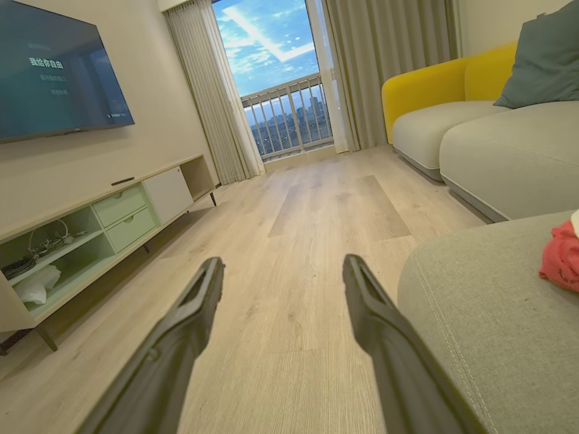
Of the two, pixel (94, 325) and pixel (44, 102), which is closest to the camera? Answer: Pixel (94, 325)
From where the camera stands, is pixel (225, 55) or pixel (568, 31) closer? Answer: Pixel (568, 31)
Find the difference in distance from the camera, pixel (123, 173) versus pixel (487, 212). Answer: Approx. 1.03 meters
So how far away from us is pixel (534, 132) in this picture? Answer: Approx. 0.94 meters
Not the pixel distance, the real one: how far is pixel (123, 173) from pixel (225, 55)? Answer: Approx. 2.15 meters
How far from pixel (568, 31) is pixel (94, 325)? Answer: Approx. 2.37 meters
